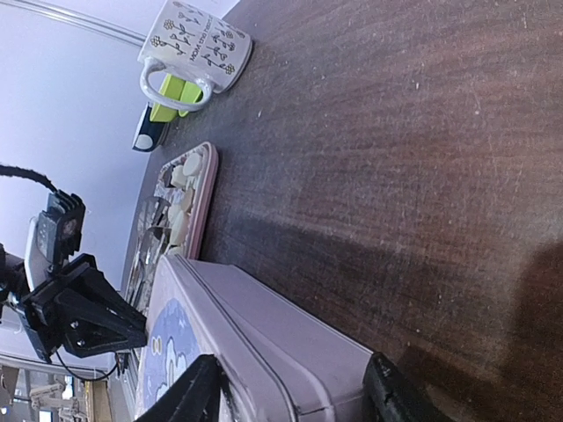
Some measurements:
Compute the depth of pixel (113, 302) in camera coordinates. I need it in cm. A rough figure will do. The camera is 21 cm from pixel (113, 302).
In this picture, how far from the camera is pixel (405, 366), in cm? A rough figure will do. About 10 cm.
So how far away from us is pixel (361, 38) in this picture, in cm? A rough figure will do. I'd estimate 17 cm.
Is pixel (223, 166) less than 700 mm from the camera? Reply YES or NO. YES
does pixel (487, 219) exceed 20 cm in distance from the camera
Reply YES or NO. NO
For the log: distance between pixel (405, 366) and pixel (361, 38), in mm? It's about 191 mm.
